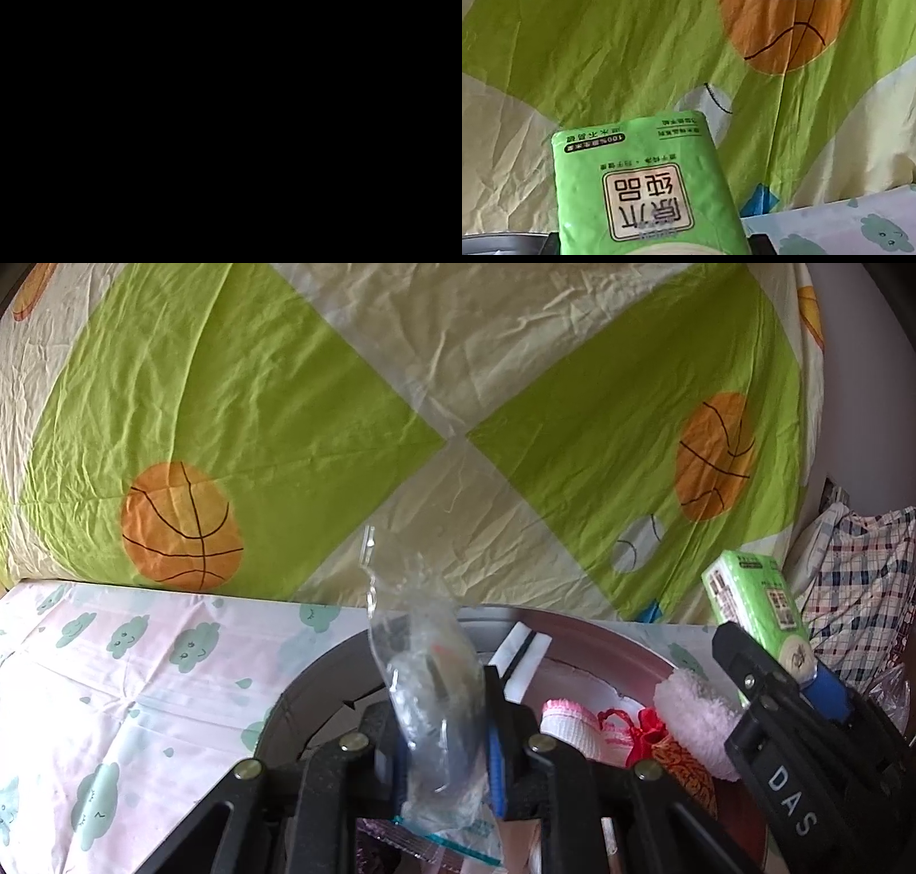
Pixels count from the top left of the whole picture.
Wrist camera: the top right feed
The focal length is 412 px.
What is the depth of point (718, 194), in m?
0.11
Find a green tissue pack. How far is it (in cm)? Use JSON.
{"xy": [651, 232], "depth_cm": 10.1}
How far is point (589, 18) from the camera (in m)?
0.30
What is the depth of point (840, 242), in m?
0.33
